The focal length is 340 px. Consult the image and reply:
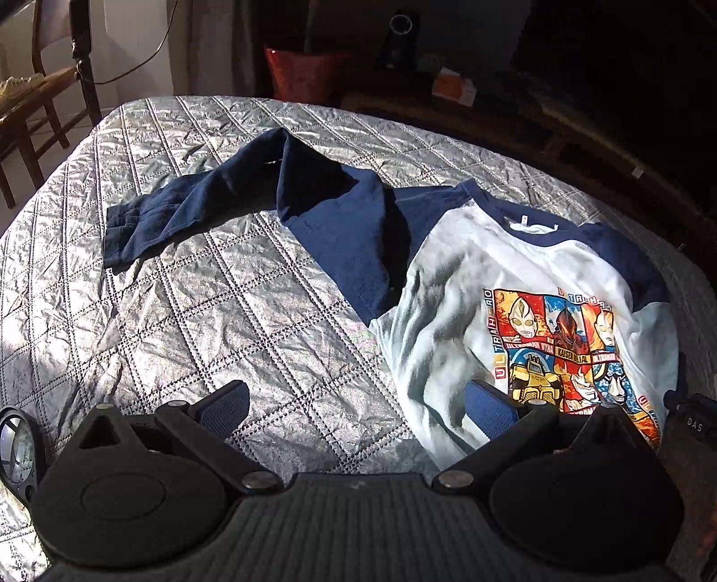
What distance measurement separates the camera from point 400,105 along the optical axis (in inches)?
30.53

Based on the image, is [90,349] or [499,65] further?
[499,65]

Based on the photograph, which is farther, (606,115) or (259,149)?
(606,115)

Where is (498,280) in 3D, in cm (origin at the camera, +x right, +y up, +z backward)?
(13.4, 2.3, -29.3)

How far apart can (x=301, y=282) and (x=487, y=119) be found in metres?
0.89

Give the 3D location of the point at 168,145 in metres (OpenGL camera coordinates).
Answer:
(-0.237, 0.202, -0.342)

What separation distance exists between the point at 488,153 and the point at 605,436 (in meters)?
0.45

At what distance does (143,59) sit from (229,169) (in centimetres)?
87.4

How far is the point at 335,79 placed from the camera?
0.78 meters

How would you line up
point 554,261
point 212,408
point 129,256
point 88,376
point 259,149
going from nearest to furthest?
point 212,408 → point 88,376 → point 129,256 → point 259,149 → point 554,261

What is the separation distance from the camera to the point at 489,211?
1.123 ft

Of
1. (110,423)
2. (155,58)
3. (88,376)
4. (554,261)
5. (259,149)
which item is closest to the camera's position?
(110,423)

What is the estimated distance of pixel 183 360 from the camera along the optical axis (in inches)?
8.38

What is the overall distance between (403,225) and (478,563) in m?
0.30

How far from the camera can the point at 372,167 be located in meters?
0.36

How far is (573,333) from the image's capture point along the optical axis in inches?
10.61

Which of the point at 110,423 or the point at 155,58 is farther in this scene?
the point at 155,58

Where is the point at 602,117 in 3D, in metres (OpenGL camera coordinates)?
(0.794, 0.603, -0.727)

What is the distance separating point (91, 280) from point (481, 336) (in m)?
0.34

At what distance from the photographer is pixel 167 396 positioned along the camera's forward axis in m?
0.20

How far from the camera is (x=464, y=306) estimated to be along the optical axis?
0.876 ft

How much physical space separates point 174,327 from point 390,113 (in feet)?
2.65

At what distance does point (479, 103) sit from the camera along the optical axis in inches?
33.27
